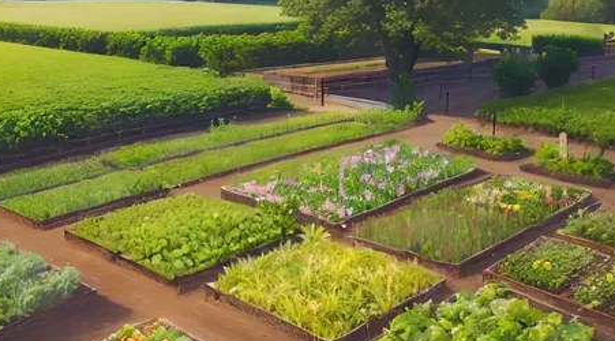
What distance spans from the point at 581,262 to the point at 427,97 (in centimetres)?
1950

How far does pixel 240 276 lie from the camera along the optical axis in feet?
34.0

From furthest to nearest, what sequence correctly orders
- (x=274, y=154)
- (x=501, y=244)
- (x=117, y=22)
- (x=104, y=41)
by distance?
1. (x=117, y=22)
2. (x=104, y=41)
3. (x=274, y=154)
4. (x=501, y=244)

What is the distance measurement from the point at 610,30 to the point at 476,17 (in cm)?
3055

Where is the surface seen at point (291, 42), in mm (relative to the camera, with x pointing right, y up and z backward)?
(-922, 7027, -36350)

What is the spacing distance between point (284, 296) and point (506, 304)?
10.0ft

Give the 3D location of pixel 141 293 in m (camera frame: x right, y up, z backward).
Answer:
(-2.67, -1.98, -10.49)

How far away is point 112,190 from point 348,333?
762 cm

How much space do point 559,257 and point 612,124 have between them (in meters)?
11.5

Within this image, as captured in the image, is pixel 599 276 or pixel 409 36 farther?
pixel 409 36

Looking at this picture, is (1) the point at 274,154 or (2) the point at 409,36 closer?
(1) the point at 274,154

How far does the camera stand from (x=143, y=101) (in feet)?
71.0

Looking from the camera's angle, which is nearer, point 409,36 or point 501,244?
point 501,244

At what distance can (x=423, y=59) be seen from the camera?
4256 centimetres

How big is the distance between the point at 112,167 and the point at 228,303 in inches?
324

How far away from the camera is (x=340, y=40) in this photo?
118ft

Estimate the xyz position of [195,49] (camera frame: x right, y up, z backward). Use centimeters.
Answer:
(-599, 646, -3486)

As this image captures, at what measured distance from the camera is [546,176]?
17.4m

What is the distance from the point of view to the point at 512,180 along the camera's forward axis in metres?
16.1

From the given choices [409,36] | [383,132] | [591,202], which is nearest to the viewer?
[591,202]

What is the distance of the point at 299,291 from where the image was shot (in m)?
9.84

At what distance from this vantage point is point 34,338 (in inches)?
352

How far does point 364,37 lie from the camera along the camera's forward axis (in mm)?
29739
